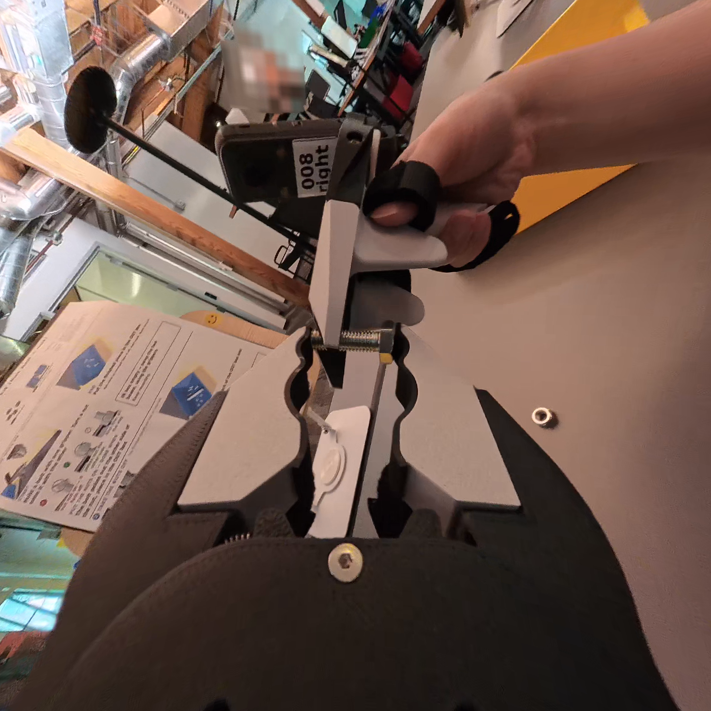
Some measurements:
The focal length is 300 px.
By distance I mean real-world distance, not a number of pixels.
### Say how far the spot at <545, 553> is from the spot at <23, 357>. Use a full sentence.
Going straight from the spot at <545, 553> to the spot at <23, 357> covers 685mm.

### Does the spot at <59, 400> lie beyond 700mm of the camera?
nope

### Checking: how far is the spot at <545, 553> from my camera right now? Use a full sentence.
The spot at <545, 553> lies at roughly 55mm from the camera.

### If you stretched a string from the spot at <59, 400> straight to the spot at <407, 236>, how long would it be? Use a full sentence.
distance from the spot at <59, 400> to the spot at <407, 236> is roughly 500mm

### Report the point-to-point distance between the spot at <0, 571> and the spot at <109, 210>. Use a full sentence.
The straight-line distance between the spot at <0, 571> and the spot at <109, 210> is 5295mm.

